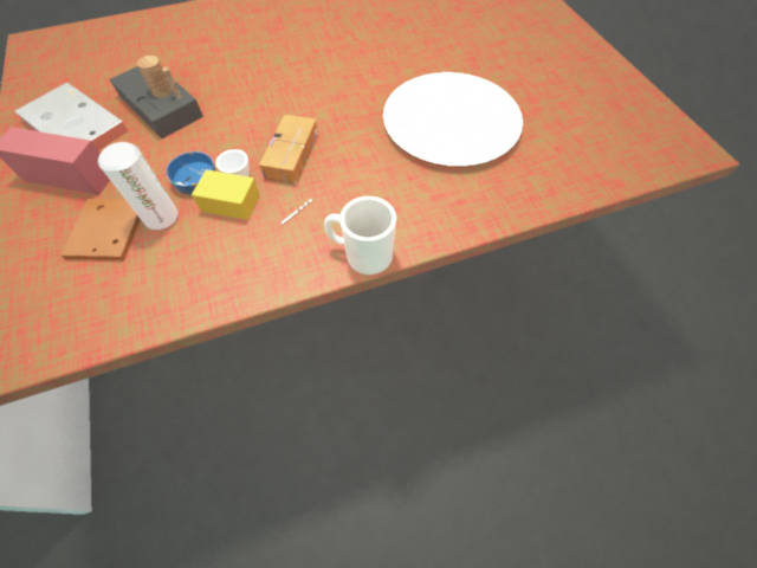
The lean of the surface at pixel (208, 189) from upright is 89 deg.
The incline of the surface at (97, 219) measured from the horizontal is 0 deg.
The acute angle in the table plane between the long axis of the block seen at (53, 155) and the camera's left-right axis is 13 deg.
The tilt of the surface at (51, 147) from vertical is 90 deg.
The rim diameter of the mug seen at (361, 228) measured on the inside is 6.6 centimetres.
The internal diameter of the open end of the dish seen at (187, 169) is 7.4 centimetres.
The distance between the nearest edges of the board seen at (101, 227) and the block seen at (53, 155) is 1.8 centimetres.
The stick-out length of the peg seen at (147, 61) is 5.7 centimetres.
